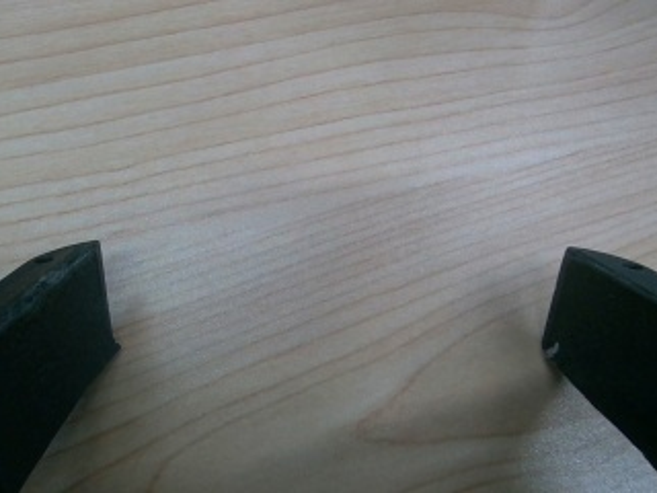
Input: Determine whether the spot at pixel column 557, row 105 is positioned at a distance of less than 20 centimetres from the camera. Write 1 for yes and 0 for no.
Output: 1
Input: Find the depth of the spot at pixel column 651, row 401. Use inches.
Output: 3
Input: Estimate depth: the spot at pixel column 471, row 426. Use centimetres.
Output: 9
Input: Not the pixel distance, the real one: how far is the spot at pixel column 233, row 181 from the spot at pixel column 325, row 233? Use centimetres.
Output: 3
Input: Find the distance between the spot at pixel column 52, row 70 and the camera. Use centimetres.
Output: 12
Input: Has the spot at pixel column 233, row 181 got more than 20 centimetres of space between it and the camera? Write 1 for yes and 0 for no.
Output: 0
